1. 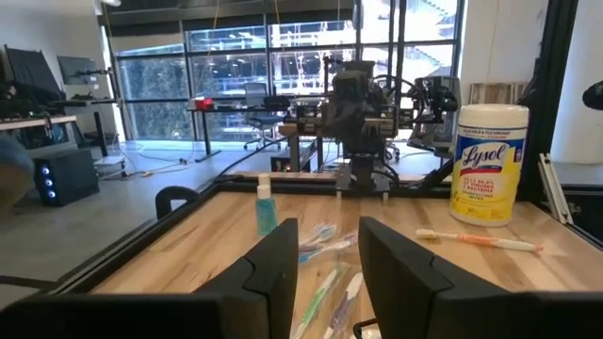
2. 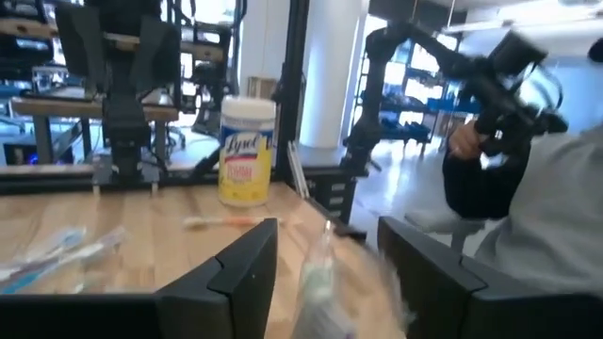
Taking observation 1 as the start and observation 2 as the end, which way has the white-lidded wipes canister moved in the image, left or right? Left
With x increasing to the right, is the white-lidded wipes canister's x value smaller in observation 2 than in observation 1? Yes
